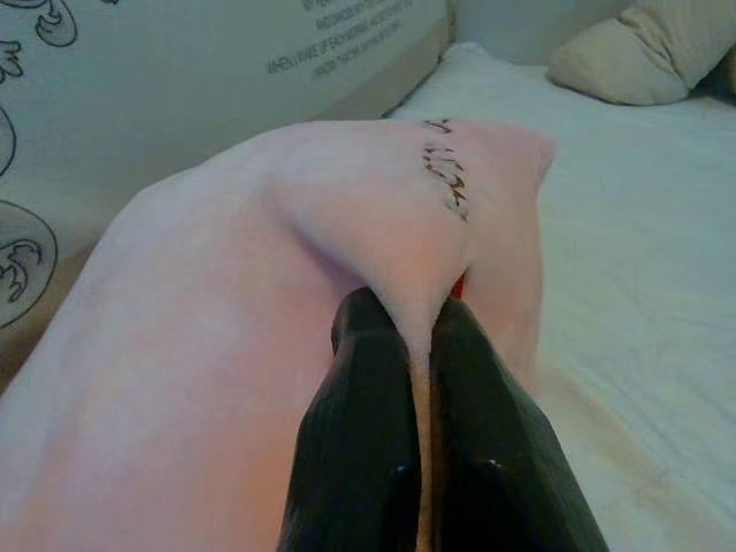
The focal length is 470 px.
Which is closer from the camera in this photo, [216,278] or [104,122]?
[216,278]

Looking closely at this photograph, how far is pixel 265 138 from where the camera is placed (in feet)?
0.61

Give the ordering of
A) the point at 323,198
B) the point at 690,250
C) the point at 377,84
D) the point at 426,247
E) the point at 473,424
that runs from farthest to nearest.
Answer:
the point at 377,84 > the point at 690,250 > the point at 323,198 > the point at 426,247 > the point at 473,424

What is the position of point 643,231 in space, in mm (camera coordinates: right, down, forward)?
(284, -42, 483)

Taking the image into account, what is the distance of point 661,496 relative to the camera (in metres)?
0.27

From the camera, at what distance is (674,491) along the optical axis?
268 millimetres

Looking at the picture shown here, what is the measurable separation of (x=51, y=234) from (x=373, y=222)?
9.77 inches

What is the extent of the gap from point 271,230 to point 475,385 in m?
0.08

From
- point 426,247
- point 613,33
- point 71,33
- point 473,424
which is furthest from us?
point 613,33

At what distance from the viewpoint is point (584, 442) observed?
28.8cm

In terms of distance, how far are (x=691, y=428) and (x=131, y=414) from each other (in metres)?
0.33

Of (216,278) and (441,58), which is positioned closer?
(216,278)

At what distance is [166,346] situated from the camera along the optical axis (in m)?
0.12

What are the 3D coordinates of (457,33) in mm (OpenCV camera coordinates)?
(190, -516, 1008)

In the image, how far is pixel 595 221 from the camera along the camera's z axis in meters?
0.49

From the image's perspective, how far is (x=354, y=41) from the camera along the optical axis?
54.5 centimetres

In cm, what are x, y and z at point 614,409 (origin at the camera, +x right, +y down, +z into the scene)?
(16.2, 9.1, 30.8)

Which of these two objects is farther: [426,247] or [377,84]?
[377,84]

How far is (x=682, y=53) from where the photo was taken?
0.76 meters

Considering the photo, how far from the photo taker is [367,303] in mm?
83

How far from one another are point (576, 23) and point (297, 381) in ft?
3.37

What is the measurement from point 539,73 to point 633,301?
2.104 feet

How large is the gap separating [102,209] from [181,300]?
0.20m
